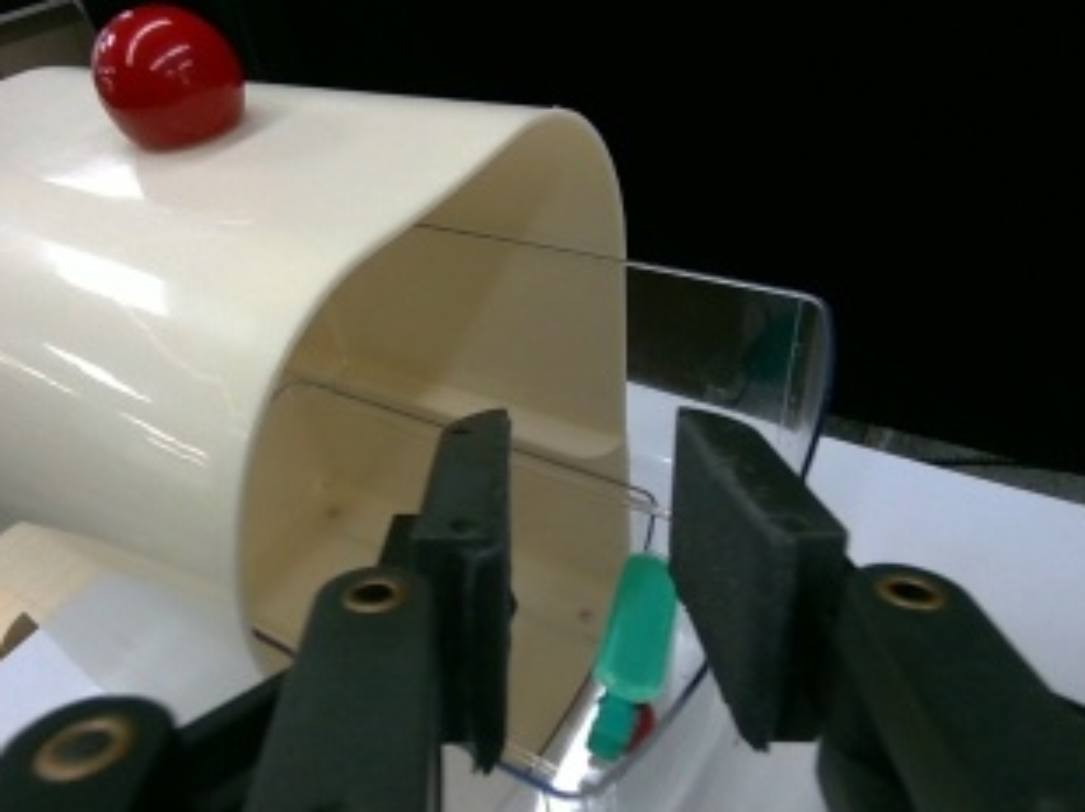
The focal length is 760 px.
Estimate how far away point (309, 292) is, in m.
0.108
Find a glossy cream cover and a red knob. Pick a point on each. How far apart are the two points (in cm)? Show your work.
Glossy cream cover: pixel (110, 334), depth ≈ 11.8 cm
Red knob: pixel (166, 71), depth ≈ 13.7 cm
Difference in the image plane ≈ 5.0 cm
Depth difference = 13.7 - 11.8 = 1.9 cm
Straight-line distance = sqrt(difference in the image plane^2 + depth difference^2) = sqrt(5.0^2 + 1.9^2) = 5.3 cm
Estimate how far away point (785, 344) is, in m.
0.179
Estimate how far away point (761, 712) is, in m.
0.080
